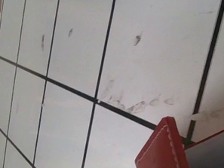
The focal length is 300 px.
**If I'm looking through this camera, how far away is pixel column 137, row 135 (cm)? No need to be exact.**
20 cm.

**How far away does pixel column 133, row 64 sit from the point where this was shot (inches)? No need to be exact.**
8 in.

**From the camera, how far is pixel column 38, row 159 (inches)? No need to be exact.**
13 in.

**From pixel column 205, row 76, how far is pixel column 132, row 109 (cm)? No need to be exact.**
6 cm.

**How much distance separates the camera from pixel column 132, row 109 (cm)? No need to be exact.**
20 cm.

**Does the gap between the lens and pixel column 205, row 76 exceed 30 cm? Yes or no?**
No.

